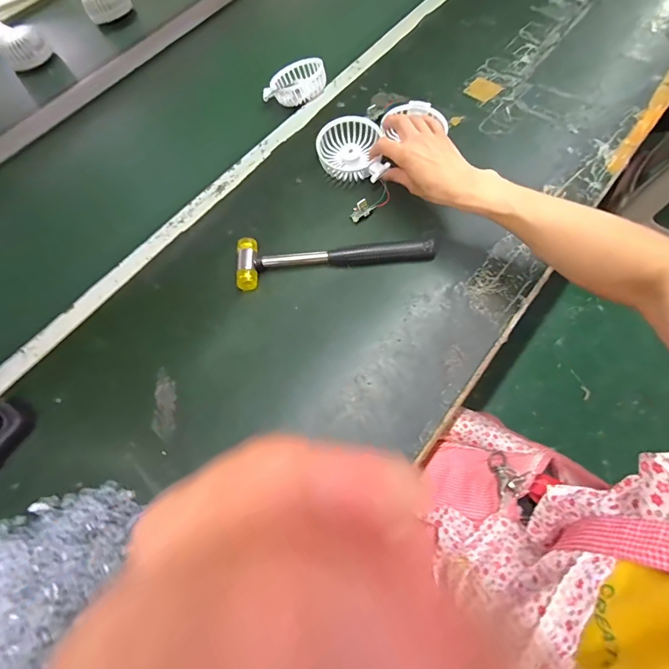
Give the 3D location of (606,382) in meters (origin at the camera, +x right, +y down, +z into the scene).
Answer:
(0.728, 0.123, 1.012)

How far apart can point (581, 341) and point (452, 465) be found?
80.7 cm

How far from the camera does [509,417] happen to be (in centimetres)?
102.7

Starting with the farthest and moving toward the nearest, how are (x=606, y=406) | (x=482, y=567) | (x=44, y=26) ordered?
(x=606, y=406)
(x=44, y=26)
(x=482, y=567)

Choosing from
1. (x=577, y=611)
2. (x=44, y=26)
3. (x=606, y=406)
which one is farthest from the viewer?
(x=606, y=406)

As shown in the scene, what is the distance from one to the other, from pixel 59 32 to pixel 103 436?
3.123 feet

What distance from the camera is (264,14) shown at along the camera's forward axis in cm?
97.8

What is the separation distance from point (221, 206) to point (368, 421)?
0.340 m

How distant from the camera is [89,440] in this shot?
0.403 metres

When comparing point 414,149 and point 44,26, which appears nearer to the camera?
point 414,149

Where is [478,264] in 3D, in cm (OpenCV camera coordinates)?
(17.6, -8.7, 45.4)

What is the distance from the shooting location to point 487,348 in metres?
0.419

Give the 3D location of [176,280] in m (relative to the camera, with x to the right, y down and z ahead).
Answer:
(-0.194, -0.069, 0.464)

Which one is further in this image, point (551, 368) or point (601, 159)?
point (551, 368)

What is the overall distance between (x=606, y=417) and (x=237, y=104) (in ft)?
4.563

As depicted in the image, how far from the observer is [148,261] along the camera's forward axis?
0.486 m

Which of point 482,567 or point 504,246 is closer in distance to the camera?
point 482,567

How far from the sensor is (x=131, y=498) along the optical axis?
38.5 centimetres

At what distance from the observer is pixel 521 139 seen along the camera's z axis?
1.698 feet

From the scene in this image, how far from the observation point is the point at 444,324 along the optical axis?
43.0cm

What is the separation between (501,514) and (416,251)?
0.980ft

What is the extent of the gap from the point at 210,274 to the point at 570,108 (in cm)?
56.0

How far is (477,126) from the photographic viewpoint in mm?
529
